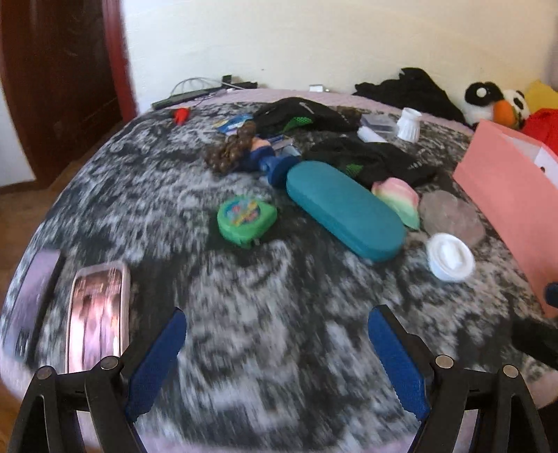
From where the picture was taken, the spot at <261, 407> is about 141 mm away.
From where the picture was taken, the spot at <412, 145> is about 393 mm away.
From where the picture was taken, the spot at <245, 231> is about 233 mm away.
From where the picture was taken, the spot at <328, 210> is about 239 mm away.
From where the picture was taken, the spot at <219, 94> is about 577 mm away.
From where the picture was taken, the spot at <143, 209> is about 276 mm away.
